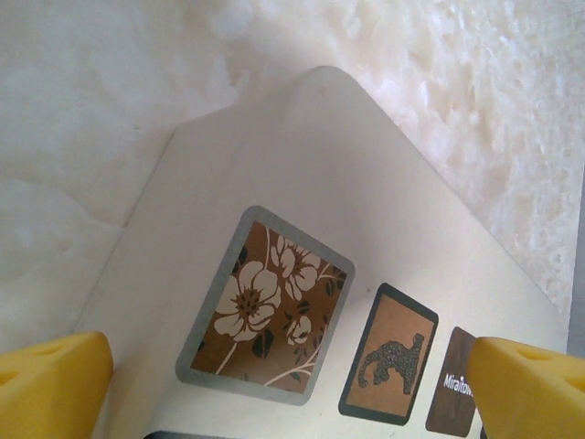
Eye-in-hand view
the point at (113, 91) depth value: 13.6 cm
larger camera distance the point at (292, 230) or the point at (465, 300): the point at (465, 300)
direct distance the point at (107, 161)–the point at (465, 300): 14.9 cm
